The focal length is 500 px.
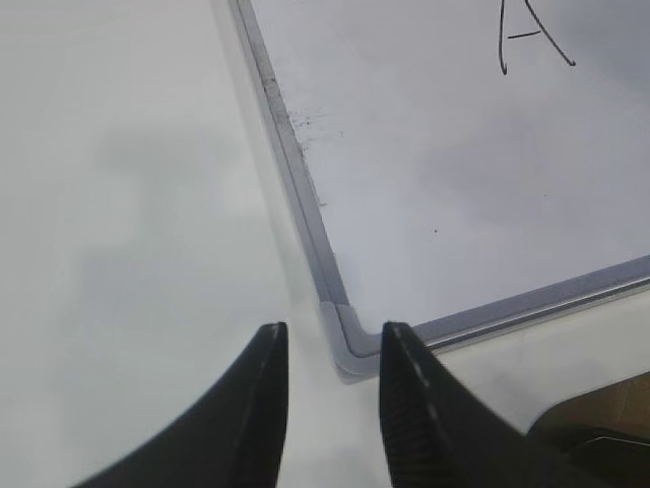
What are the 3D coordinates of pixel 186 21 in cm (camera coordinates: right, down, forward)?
(-11.8, -17.4, 42.8)

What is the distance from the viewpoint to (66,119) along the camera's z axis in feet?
1.275

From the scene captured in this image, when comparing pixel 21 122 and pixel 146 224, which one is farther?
pixel 21 122

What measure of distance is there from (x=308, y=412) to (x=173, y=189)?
7.02 inches

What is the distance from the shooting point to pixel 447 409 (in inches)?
3.17

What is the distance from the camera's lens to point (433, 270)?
1.025ft

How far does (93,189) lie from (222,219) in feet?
0.324

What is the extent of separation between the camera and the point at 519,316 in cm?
29.6

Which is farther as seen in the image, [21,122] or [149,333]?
[21,122]

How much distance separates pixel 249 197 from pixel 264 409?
27.2 centimetres

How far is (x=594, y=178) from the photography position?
0.333m

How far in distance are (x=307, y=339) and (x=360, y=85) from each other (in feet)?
0.642

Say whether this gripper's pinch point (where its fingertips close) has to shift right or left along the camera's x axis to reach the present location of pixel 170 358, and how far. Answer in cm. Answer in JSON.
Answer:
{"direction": "left", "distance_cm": 9.6}

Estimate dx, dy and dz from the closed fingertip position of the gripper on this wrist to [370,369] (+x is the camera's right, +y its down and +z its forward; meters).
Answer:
(0.023, 0.047, 0.170)

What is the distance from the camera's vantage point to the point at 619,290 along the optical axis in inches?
11.85

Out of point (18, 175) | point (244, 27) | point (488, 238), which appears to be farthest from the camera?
point (244, 27)

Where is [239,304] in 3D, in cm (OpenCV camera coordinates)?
(-5.4, 4.9, 31.4)

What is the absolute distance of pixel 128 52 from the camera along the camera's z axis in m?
0.416

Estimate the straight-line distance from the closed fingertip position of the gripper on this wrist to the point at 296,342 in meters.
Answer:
0.185

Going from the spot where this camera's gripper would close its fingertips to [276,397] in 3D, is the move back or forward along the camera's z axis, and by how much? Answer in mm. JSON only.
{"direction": "back", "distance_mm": 23}

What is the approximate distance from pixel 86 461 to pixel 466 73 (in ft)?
1.169

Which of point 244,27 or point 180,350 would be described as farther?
point 244,27

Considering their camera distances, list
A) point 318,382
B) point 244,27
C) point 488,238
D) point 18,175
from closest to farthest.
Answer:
point 318,382
point 488,238
point 18,175
point 244,27

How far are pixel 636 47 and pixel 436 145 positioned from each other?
0.177 m

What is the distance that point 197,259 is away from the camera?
1.080 ft

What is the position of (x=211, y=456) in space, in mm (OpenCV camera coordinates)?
(-15, 30, 66)

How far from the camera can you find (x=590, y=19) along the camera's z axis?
393 mm
